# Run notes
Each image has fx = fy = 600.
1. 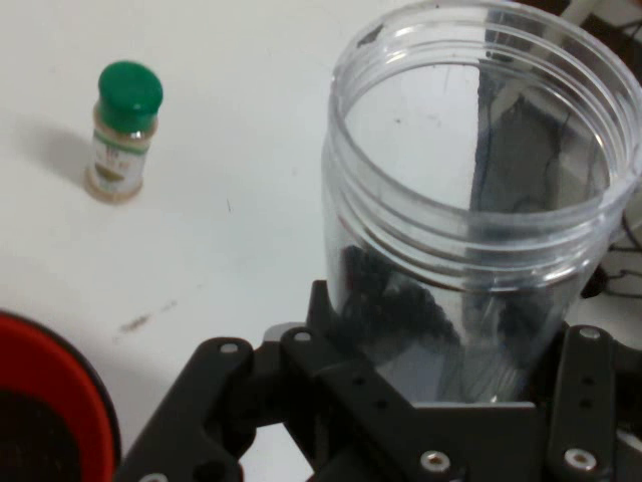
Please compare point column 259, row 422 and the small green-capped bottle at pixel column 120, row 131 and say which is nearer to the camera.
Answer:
point column 259, row 422
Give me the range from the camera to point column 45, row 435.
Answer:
Point column 45, row 435 sits about 32.3cm away.
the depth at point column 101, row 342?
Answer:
38.1cm.
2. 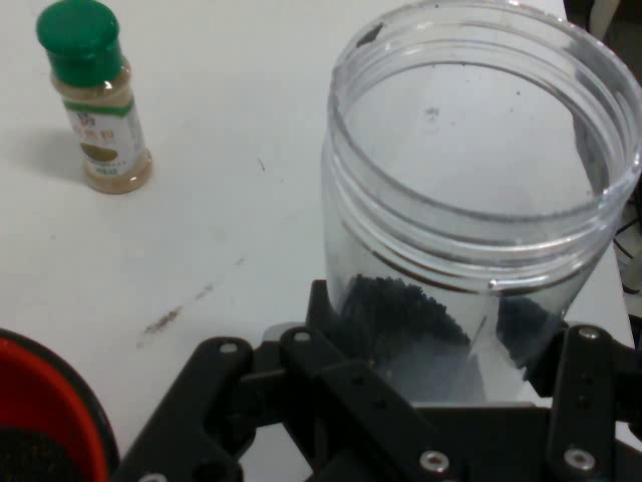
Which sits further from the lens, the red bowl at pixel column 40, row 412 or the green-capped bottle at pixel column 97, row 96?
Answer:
the green-capped bottle
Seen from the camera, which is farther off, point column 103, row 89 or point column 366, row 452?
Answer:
Point column 103, row 89 is the more distant one.
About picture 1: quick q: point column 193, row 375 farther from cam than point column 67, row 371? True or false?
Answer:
false
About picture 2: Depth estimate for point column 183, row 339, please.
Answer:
Its depth is about 30.2cm.
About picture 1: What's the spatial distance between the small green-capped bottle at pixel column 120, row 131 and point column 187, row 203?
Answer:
That's roughly 9.5cm.
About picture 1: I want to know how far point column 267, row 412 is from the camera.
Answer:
The camera is 14.2cm from point column 267, row 412.
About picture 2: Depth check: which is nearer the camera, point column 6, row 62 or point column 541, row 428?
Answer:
That would be point column 541, row 428.
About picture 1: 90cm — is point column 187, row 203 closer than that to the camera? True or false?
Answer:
true
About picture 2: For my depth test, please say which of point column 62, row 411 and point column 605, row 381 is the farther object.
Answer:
It would be point column 62, row 411.
